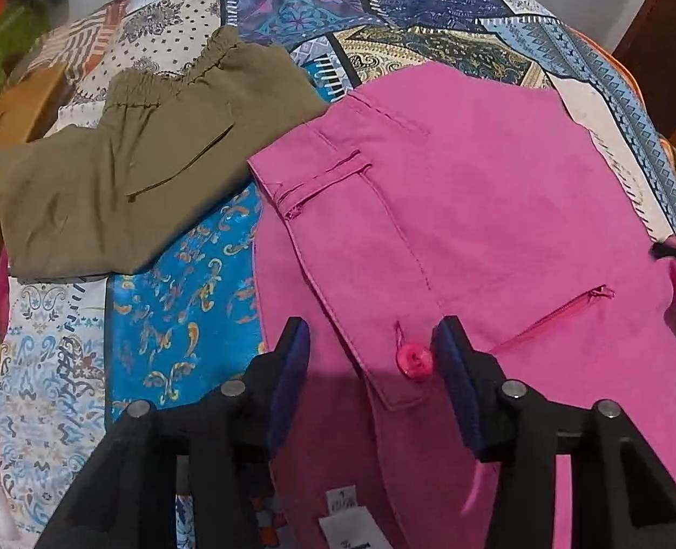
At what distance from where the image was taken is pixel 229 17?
13.11 inches

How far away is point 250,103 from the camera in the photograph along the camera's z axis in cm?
22.2

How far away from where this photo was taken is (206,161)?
8.67 inches

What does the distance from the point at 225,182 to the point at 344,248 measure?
116mm

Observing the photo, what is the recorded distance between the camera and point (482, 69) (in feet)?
0.757

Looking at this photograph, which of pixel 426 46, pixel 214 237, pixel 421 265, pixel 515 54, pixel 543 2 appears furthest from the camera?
pixel 543 2

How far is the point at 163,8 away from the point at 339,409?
0.528 metres

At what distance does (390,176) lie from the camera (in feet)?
0.482

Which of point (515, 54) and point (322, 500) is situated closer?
point (322, 500)

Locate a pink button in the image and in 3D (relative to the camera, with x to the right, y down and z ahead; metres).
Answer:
[413,361], at (0.025, 0.030, 0.108)

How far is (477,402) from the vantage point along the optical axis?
2.87 inches

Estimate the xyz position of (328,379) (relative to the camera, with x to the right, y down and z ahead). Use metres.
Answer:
(-0.004, 0.038, 0.115)

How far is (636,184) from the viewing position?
0.234 metres

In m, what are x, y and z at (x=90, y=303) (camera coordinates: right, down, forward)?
(-0.190, 0.027, 0.201)

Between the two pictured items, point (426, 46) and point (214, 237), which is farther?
point (426, 46)

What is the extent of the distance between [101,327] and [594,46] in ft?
2.315

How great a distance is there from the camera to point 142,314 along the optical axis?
197 mm

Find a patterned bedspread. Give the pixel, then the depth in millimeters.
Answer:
(183, 316), 157 millimeters

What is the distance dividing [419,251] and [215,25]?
42.8 centimetres
